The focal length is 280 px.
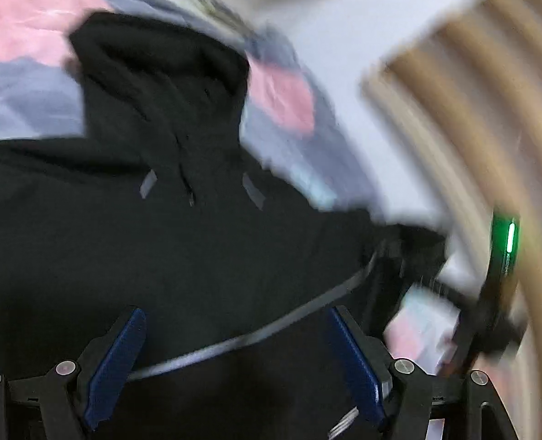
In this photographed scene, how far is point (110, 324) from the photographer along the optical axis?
150 mm

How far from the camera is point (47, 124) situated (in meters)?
0.185

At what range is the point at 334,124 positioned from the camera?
0.683 m

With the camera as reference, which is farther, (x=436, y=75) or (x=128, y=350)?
(x=436, y=75)

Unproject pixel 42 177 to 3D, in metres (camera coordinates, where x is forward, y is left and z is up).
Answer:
(0.151, 0.161, 0.033)

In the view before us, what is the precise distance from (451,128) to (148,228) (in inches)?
25.97

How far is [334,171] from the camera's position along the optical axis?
25.37 inches

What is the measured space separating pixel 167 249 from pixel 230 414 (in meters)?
0.142

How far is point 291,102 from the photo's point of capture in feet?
2.239

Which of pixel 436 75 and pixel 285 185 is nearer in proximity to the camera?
pixel 285 185

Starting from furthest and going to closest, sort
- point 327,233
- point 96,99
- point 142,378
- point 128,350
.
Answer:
1. point 327,233
2. point 96,99
3. point 142,378
4. point 128,350

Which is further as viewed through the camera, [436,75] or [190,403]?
[436,75]

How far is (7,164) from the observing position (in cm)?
13.0

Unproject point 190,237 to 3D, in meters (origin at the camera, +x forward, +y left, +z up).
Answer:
(0.240, 0.070, -0.015)

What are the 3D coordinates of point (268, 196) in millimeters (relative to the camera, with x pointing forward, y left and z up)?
(352, 4, 29)

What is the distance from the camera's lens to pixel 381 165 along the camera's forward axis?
67.6cm

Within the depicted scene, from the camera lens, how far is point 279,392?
22.1 centimetres

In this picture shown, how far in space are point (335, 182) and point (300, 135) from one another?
0.139 metres

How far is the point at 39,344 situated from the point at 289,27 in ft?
3.270

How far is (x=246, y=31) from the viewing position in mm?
711

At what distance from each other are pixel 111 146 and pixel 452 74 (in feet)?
2.377

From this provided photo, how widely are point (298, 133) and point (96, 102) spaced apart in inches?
19.76

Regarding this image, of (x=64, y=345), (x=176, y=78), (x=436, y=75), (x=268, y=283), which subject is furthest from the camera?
(x=436, y=75)
